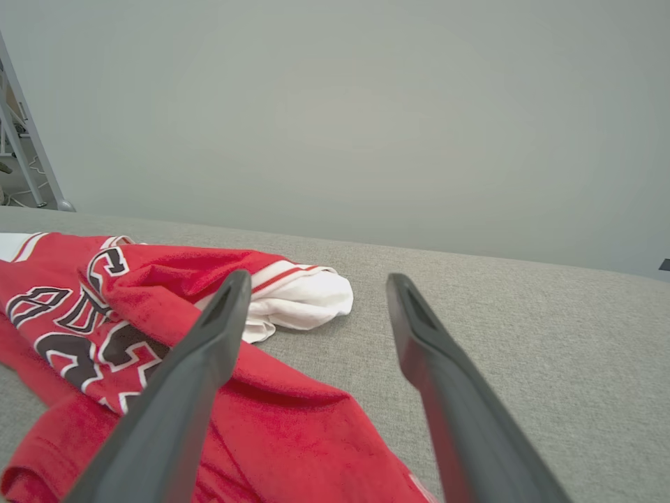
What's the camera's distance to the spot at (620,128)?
around 44.7 cm
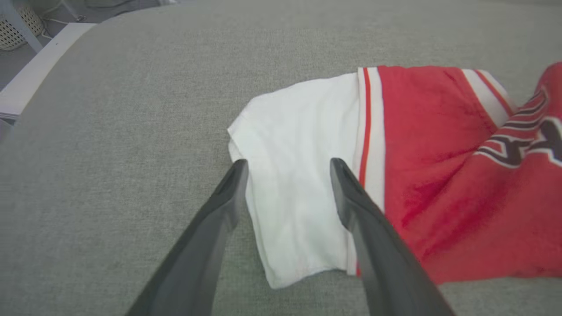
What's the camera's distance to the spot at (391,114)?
around 15.6 cm
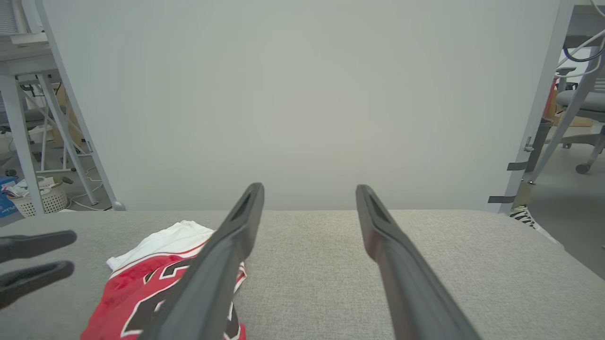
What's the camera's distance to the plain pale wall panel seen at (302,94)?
around 54.6 cm
